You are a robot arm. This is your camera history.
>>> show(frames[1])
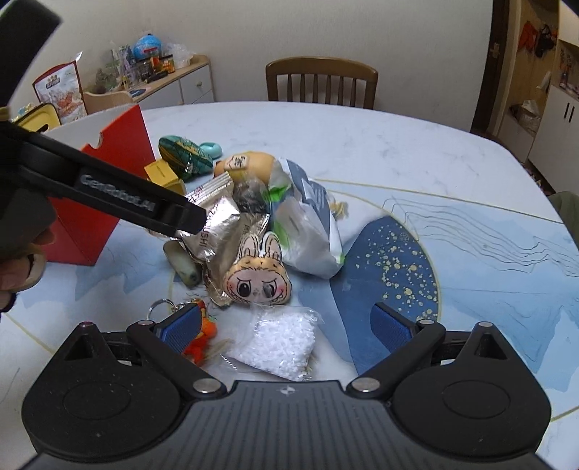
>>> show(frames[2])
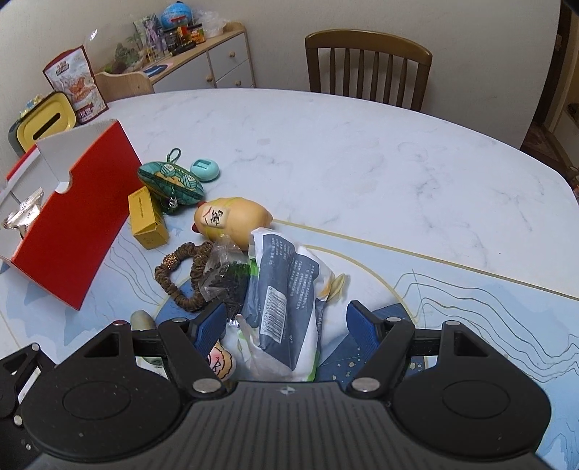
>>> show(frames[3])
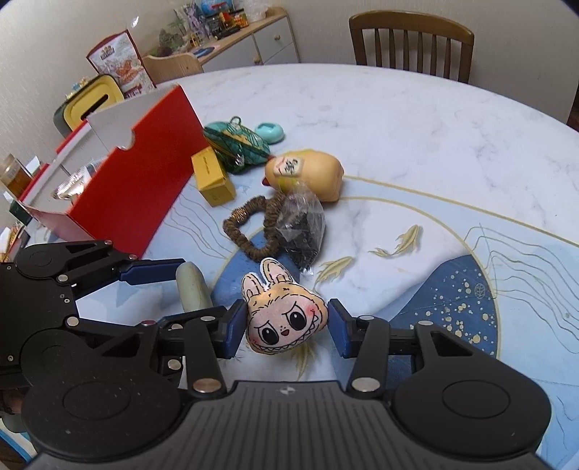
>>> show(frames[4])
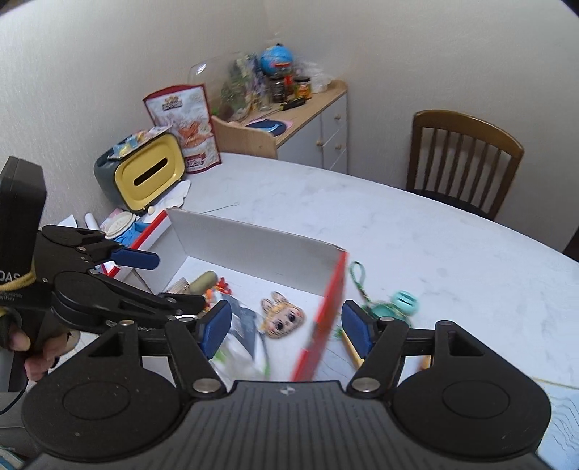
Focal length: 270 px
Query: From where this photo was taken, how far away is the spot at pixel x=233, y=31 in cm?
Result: 77.5 cm
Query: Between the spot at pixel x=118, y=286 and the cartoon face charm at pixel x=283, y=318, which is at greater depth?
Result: The cartoon face charm at pixel x=283, y=318
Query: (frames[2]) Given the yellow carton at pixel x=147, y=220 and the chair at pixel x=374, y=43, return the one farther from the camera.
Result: The chair
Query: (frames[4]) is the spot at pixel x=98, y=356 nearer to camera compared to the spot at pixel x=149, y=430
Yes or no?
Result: No
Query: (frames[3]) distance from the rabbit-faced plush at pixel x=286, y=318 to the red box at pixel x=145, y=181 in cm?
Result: 23.0 cm
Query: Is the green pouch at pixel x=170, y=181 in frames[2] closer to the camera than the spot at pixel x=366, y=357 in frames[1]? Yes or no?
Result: No
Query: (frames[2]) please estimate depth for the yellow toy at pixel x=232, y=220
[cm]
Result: 22.8 cm
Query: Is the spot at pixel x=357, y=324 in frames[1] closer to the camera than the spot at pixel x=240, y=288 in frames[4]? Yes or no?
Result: Yes
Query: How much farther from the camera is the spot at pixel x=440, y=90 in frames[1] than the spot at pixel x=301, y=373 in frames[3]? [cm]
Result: 77.9 cm
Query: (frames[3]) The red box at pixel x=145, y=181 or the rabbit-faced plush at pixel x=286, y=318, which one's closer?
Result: The rabbit-faced plush
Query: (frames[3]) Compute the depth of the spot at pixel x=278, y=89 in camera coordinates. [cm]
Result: 42.4 cm
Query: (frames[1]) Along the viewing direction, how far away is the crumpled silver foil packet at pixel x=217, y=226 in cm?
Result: 22.2 cm
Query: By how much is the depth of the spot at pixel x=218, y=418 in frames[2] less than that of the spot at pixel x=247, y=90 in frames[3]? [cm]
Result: 40.8 cm
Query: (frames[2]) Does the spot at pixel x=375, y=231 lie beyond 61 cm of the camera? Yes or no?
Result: No
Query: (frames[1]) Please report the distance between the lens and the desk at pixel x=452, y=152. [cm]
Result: 40.4 cm
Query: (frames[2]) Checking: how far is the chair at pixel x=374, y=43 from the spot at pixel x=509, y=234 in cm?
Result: 82.6 cm
